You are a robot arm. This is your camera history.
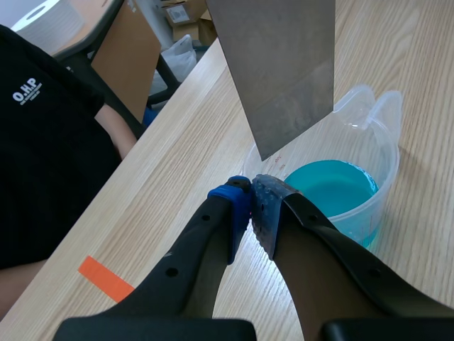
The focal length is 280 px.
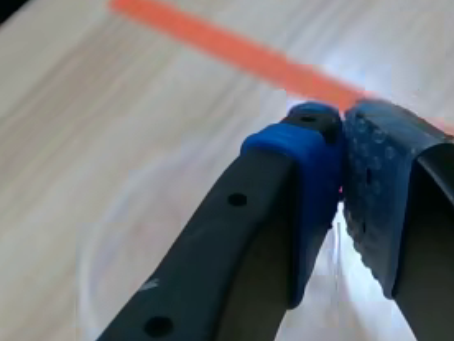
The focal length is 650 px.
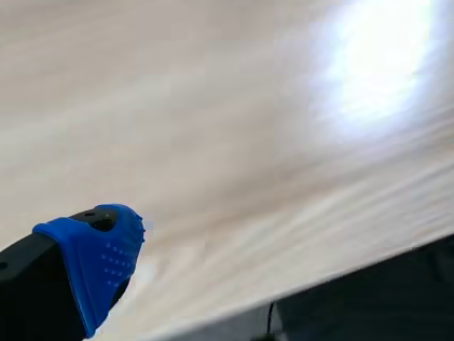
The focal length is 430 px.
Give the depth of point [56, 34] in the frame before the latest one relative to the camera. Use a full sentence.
From the lens, point [56, 34] in the frame before the latest one is about 461mm away.
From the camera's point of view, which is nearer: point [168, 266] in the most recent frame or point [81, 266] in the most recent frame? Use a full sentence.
Looking at point [168, 266] in the most recent frame and point [81, 266] in the most recent frame, the camera sits closer to point [81, 266] in the most recent frame.
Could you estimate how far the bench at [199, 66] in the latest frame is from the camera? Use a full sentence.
The distance from the camera to the bench at [199, 66] in the latest frame is 220mm.
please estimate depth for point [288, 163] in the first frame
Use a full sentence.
The z-distance from the camera to point [288, 163] in the first frame is 234mm.
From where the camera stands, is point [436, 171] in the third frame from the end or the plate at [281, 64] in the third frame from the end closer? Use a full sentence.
Between point [436, 171] in the third frame from the end and the plate at [281, 64] in the third frame from the end, the one more in the foreground is the plate at [281, 64] in the third frame from the end.
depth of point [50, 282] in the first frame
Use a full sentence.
Point [50, 282] in the first frame is at a depth of 328mm.
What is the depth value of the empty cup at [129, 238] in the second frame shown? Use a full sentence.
The depth of the empty cup at [129, 238] in the second frame shown is 258mm.
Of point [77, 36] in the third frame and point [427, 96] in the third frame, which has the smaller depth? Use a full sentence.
Point [77, 36] in the third frame and point [427, 96] in the third frame differ in depth, and the closer of them is point [427, 96] in the third frame.
